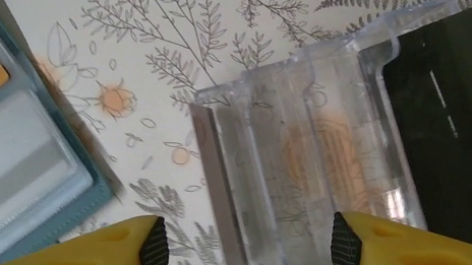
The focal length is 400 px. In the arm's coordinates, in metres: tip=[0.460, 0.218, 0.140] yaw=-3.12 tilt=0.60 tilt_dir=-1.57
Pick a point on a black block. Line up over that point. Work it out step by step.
Black block: pixel (466, 123)
Going straight down, the gripper lands at: (244, 183)
Gap right in the image ≈ 0.073 m
Gap up in the image ≈ 0.025 m
Image right, in the arm's axes = (cos(yaw), sin(yaw)) = (cos(-3.12), sin(-3.12)) = (-1.000, -0.022)
Image up, in the arm's axes = (-sin(yaw), cos(yaw)) = (0.022, -1.000)
Move = gap right × image right + gap up × image up = 0.073 × (-1.000, -0.022) + 0.025 × (0.022, -1.000) = (-0.072, -0.027) m
Goal = tip + move = (0.460, 0.218) + (-0.072, -0.027) = (0.388, 0.191) m
Distance to move = √((-0.072)² + (-0.027)²) = 0.077 m
Lined up before moving (within 0.02 m)? 0.077 ≥ 0.02, so no
